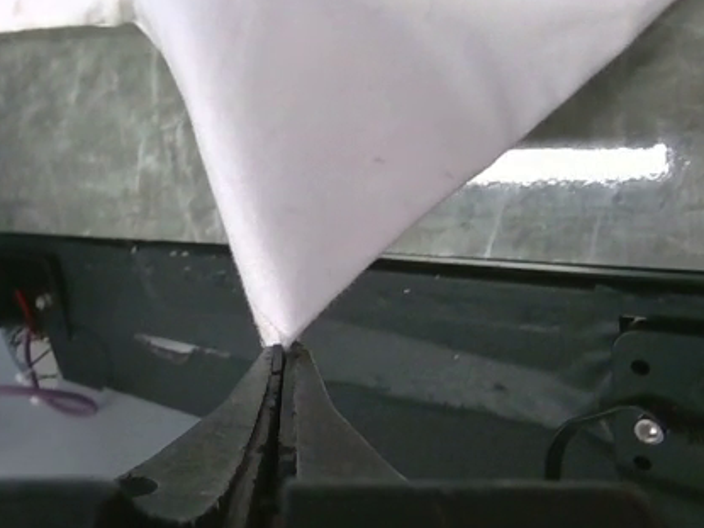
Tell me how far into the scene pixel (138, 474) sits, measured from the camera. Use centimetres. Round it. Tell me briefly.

The range from the camera to pixel (138, 474) is 8 cm.

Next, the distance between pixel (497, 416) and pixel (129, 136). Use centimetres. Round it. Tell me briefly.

The Euclidean distance from pixel (497, 416) to pixel (129, 136) measures 26 cm.

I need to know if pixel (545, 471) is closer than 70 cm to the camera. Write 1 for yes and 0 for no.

1

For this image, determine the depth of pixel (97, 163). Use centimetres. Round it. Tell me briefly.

Along the camera's viewing axis, pixel (97, 163) is 43 cm out.

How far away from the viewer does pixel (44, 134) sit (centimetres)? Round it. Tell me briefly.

Looking through the camera, pixel (44, 134) is about 45 cm away.

